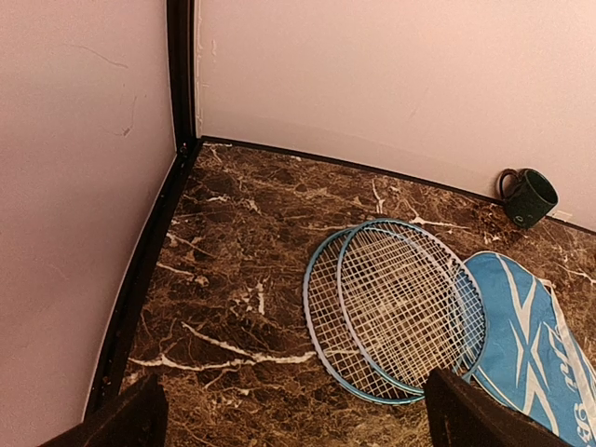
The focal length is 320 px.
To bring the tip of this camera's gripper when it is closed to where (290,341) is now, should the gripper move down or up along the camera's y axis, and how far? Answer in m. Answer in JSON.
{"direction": "down", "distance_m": 0.072}

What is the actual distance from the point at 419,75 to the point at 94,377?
57.8 centimetres

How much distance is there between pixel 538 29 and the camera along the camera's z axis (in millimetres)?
301

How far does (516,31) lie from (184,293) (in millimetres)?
565

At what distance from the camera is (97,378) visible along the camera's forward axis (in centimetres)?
29.1

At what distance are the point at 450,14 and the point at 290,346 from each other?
46.3 cm

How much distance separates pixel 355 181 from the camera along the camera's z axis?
1.629 feet

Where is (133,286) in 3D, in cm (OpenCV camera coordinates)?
(-20.5, 8.0, 38.1)

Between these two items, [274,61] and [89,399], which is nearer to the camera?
[89,399]

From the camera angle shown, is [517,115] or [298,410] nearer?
[298,410]

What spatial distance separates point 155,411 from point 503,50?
1.761 feet

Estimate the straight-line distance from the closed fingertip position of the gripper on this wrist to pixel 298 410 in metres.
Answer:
0.239

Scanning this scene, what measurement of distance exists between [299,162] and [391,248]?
0.196 m

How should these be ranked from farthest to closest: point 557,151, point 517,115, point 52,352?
point 557,151 → point 517,115 → point 52,352

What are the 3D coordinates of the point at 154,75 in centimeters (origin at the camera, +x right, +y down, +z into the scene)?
(-17.9, -19.7, 36.5)

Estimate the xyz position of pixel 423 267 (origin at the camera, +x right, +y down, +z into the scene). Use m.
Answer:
(0.180, 0.058, 0.406)

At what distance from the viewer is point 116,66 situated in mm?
269

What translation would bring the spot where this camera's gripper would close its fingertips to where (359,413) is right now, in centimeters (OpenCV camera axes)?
(1.5, -0.6, -2.2)

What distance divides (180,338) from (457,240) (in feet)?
1.387

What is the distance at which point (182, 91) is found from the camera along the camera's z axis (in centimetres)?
43.6

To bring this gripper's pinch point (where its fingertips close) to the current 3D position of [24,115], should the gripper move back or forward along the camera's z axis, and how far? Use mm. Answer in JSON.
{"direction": "forward", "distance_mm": 67}

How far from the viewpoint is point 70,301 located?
0.253m

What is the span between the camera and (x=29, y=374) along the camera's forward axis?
18.3 centimetres

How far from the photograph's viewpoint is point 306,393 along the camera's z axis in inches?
11.89

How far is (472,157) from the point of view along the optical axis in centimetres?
49.9

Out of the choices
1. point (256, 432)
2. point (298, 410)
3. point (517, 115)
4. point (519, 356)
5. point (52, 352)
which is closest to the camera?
point (52, 352)

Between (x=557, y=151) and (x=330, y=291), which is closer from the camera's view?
(x=330, y=291)
